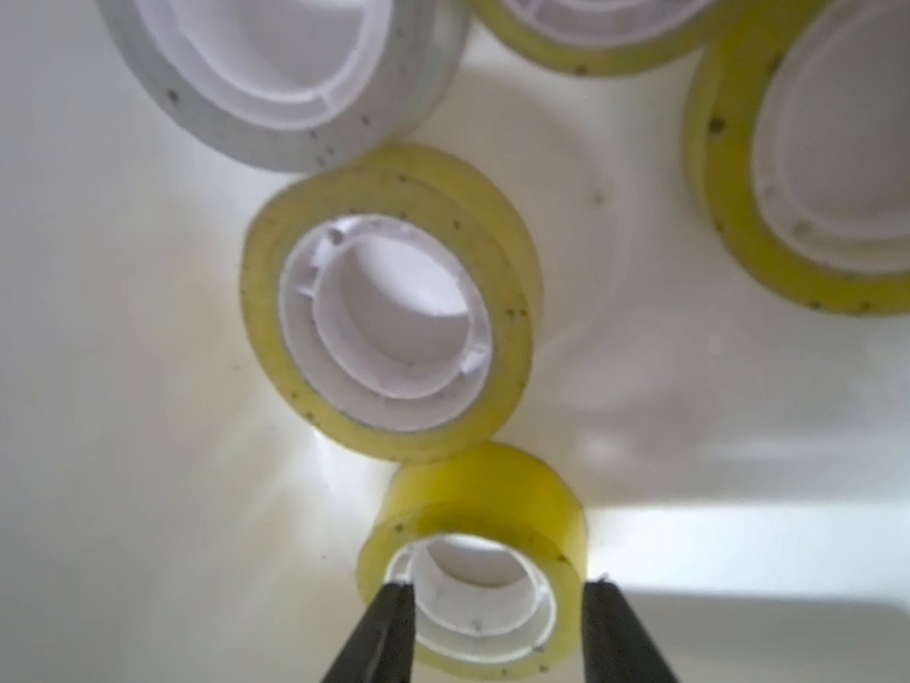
The straight-line distance between the gripper tips and the yellow roll seen at (493, 497) is 2.4 centimetres.
